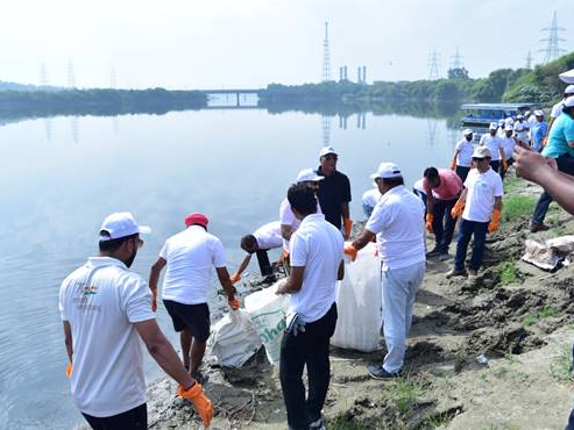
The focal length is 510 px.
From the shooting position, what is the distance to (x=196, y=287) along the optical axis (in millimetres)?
4834

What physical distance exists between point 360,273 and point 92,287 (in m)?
2.86

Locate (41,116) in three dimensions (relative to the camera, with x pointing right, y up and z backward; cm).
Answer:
(-3197, 1281, -6702)

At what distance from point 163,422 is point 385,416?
216 centimetres

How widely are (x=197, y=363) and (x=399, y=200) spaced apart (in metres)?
2.59

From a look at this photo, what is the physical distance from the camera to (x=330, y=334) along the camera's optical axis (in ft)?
12.5

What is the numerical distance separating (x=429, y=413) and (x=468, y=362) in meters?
0.93

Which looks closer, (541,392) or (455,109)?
(541,392)

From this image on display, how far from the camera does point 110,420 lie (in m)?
2.87

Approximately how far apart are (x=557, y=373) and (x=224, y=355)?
10.5ft

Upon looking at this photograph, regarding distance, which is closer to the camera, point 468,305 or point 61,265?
point 468,305

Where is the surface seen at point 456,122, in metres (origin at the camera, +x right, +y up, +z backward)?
(15.02, 8.17, -44.75)

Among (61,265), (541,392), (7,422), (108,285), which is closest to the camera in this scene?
(108,285)

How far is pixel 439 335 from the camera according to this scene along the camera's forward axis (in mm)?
5511

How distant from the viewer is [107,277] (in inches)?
108

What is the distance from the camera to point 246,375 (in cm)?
531

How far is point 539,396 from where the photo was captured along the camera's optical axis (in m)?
3.38

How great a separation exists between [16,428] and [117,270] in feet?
12.3

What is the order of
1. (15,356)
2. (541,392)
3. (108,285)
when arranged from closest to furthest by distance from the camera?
(108,285) < (541,392) < (15,356)

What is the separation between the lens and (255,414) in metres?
4.61

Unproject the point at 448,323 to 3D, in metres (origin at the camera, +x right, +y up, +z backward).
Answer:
(1.85, -1.25, -5.79)

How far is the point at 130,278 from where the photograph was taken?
276 cm

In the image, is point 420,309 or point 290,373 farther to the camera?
point 420,309
